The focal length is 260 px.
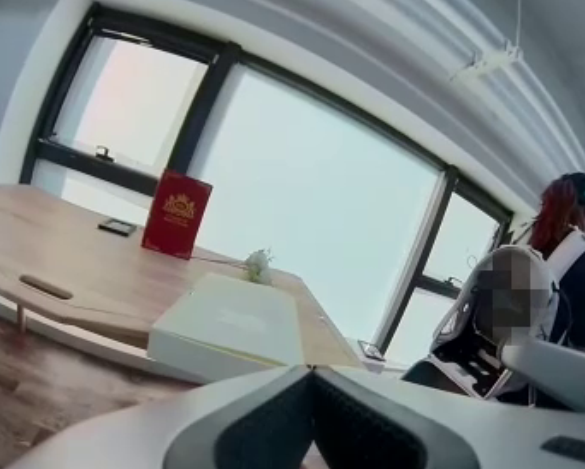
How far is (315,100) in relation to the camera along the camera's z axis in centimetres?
146.2

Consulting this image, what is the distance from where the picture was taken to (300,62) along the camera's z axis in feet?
4.031

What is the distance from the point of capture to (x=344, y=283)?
67.46 inches

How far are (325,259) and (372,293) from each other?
1.506 feet

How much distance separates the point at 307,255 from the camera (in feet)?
5.333

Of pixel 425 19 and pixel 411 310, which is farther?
pixel 411 310

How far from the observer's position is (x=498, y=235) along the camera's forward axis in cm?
190.6

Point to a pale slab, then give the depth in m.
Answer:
[224, 322], 0.426 m

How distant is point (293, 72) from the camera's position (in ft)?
4.444

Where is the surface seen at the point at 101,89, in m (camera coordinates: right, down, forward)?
(-1.082, -0.812, 1.184)

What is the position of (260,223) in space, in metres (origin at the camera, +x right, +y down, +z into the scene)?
(-0.189, -0.066, 1.532)

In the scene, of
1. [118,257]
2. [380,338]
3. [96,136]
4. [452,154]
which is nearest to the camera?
[118,257]

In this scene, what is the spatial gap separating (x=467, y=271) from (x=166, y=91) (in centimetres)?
256.0

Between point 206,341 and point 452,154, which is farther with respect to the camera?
point 452,154

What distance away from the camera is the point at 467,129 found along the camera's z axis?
4.452ft

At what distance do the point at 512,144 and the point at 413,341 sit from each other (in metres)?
1.700

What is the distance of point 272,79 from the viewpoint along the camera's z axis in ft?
4.568

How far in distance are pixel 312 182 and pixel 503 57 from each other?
118.6 centimetres
